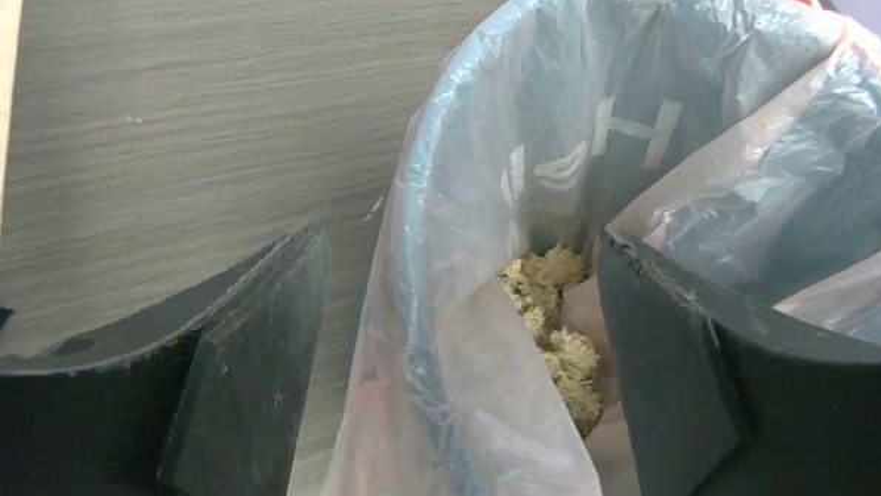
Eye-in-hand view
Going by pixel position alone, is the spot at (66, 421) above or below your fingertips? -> below
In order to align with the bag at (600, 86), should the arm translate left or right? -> right
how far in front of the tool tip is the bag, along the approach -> roughly 10.9cm
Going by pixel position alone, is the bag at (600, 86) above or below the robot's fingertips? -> above
